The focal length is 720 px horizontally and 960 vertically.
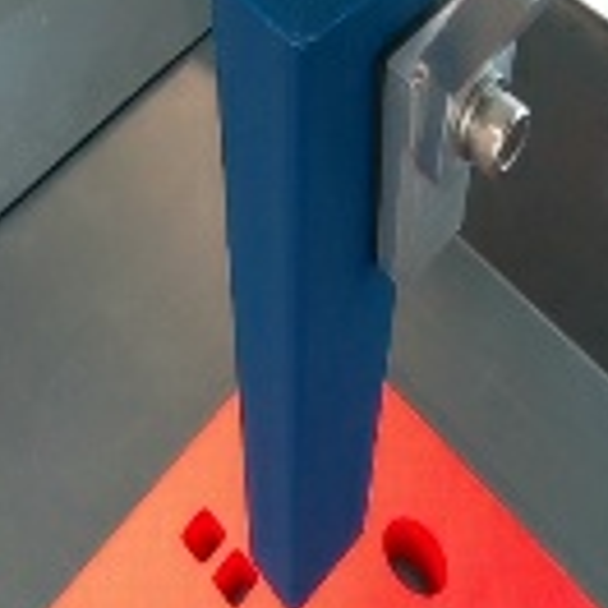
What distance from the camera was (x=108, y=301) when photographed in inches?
19.68

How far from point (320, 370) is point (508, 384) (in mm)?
338

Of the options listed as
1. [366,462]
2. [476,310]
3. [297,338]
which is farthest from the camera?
[476,310]

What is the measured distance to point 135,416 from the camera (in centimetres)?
46.4

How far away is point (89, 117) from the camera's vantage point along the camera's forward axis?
55.6 cm

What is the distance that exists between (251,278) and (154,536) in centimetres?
26.3

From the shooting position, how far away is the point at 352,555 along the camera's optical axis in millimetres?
375

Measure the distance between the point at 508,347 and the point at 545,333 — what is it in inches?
1.09

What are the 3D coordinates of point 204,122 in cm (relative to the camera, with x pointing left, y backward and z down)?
(7.6, -56.4, -10.6)

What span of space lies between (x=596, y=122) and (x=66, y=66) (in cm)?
37.6

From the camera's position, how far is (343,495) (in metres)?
0.198

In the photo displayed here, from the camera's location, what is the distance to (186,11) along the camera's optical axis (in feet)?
1.943

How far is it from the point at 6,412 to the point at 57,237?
0.105 meters

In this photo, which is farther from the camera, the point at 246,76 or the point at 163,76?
the point at 163,76

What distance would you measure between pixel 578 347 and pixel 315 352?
0.374 meters

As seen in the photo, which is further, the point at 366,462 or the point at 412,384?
the point at 412,384

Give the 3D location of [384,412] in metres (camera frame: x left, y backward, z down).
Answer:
(-0.046, -0.408, 0.046)

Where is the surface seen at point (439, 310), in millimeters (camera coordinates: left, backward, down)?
(-94, -492, 4)

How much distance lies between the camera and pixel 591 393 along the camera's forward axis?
46.4 cm

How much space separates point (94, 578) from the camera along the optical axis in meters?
0.372

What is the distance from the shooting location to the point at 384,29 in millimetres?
118

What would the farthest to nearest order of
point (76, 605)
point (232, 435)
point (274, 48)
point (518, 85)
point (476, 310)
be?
1. point (476, 310)
2. point (518, 85)
3. point (232, 435)
4. point (76, 605)
5. point (274, 48)

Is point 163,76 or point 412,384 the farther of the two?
point 163,76
